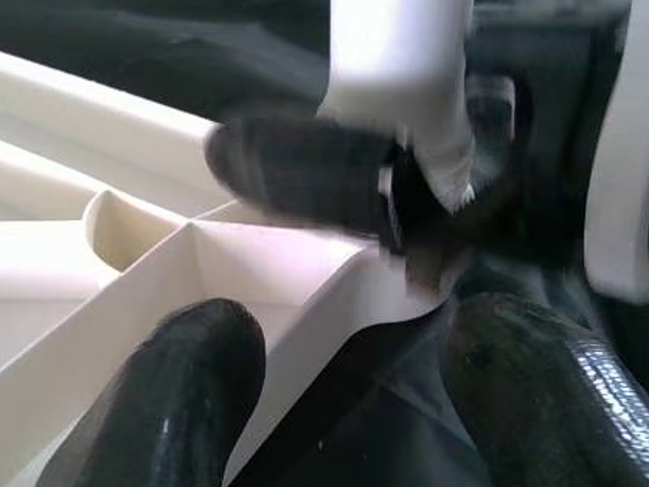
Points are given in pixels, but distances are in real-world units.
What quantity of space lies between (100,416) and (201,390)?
0.01 metres

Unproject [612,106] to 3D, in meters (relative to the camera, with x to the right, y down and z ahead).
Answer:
(0.049, -0.023, 0.111)

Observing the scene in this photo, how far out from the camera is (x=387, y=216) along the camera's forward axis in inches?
5.27

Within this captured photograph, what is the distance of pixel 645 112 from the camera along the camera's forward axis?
0.11 m

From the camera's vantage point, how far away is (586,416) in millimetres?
66

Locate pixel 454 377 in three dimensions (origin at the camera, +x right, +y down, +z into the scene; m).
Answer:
(0.019, 0.020, 0.092)

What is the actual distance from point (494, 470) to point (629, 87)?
66mm

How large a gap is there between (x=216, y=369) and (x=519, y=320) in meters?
0.04

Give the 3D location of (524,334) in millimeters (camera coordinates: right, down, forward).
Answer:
(25, 11, 79)

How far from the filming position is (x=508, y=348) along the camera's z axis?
7.9 centimetres

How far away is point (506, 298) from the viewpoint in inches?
3.53

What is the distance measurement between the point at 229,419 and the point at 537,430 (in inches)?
1.45

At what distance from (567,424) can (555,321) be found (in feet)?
0.05

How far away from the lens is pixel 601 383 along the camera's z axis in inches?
2.68

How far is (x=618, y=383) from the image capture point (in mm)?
68

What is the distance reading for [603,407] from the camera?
0.07 m

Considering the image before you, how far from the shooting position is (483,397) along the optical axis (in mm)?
82
